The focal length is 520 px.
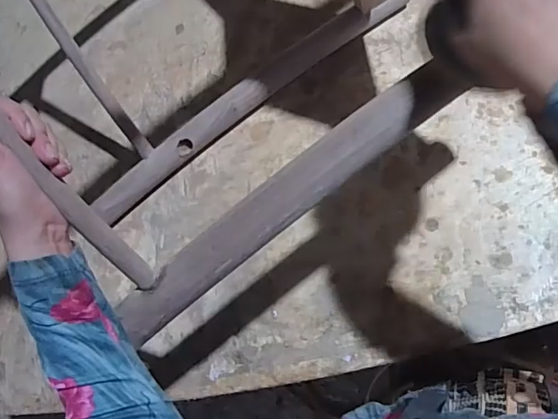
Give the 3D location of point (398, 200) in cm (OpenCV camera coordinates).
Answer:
(14.8, -1.1, 62.6)

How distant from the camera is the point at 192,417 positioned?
55.12 inches

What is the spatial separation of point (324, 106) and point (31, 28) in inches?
25.65

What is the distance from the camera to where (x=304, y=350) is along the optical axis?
0.61 m

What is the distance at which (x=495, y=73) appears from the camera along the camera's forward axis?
285 millimetres

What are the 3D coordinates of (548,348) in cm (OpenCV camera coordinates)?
(64.7, 35.2, 110.8)

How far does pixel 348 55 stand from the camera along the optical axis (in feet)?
2.31

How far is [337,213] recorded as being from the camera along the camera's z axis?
2.114 feet

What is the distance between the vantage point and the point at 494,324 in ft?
1.81

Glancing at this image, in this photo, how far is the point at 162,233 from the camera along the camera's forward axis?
696mm

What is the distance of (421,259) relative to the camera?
59.8 centimetres

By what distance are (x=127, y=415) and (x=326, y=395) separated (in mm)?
1019

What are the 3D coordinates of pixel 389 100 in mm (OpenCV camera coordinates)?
(85, -86, 394)

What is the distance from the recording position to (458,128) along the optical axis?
0.62m
